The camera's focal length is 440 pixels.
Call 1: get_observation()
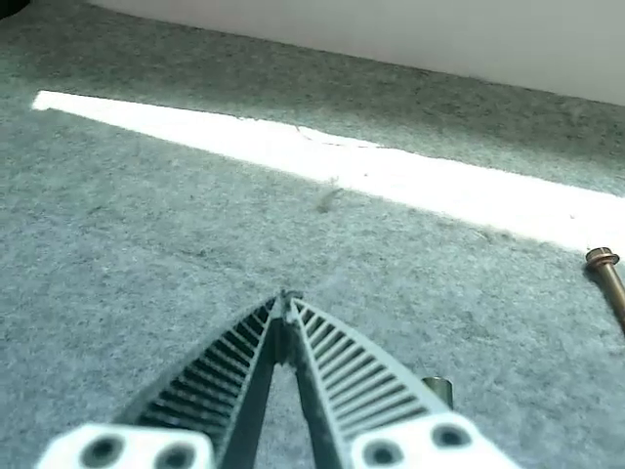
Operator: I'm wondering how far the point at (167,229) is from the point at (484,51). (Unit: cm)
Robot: roughly 34.5cm
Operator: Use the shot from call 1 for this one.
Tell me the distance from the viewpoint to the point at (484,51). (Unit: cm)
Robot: Depth: 43.2cm.
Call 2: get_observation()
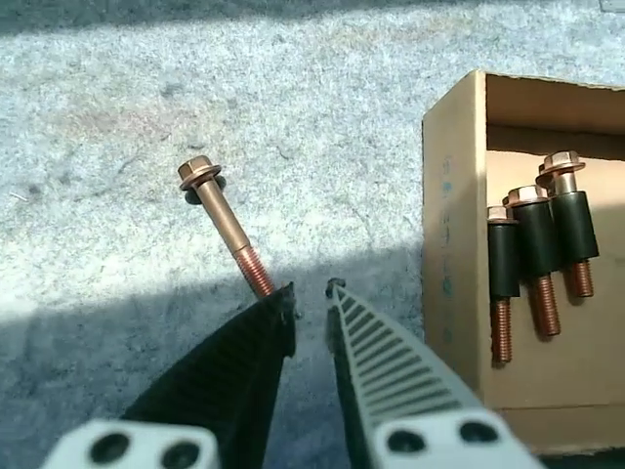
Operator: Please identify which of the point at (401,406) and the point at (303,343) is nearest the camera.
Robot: It looks like the point at (401,406) is nearer.
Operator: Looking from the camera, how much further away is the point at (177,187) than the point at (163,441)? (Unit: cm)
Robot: 13.3cm farther.
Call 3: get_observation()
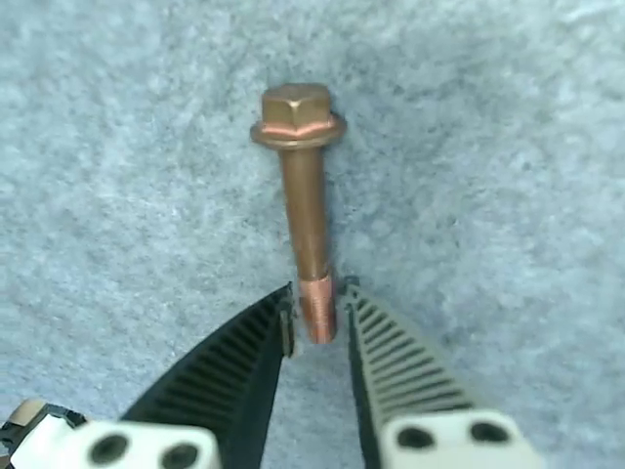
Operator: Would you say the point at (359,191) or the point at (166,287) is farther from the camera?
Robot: The point at (166,287) sits farther back.
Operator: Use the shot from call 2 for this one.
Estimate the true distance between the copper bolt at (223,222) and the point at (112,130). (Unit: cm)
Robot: My estimate is 6.9cm.
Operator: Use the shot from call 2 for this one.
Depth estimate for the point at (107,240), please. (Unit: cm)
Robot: About 19.5cm.
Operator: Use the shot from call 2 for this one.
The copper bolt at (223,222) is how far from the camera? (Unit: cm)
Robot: About 19.7cm.
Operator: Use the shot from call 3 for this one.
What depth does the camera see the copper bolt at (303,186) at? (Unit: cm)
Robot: The camera is 10.0cm from the copper bolt at (303,186).
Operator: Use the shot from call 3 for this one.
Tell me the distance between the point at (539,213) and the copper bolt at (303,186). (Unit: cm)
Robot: Best guess: 5.5cm.
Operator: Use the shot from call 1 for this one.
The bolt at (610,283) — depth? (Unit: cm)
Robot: Looks like 28.2cm.
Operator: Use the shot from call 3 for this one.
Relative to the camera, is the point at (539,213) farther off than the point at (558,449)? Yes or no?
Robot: No
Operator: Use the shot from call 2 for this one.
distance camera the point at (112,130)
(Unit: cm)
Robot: I'd estimate 20.5cm.
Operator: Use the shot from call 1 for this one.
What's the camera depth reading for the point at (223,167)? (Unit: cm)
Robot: Maybe 34.8cm.
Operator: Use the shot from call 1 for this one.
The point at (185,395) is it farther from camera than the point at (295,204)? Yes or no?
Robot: No
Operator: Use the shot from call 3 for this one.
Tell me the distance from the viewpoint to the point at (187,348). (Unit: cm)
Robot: Its depth is about 16.3cm.
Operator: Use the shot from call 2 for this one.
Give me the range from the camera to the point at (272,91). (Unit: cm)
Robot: It's roughly 22.4cm from the lens.
